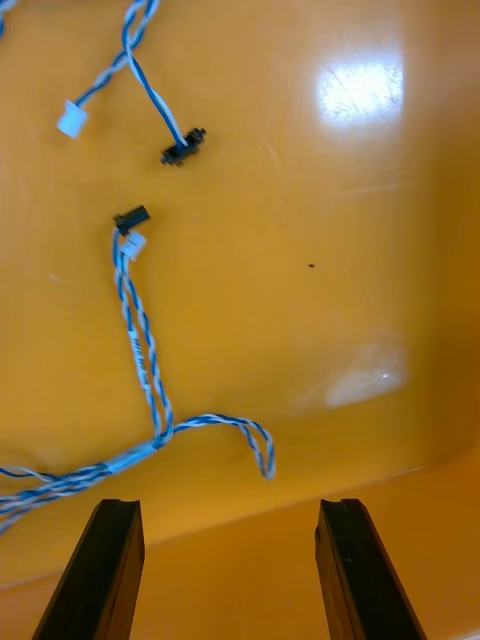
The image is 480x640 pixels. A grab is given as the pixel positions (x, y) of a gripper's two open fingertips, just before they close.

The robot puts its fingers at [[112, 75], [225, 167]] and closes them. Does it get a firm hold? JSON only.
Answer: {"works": false, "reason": "slips"}

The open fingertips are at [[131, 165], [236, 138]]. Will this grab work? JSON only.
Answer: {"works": true}

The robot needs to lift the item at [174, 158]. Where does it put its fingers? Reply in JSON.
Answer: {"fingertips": [[116, 147], [240, 116]]}

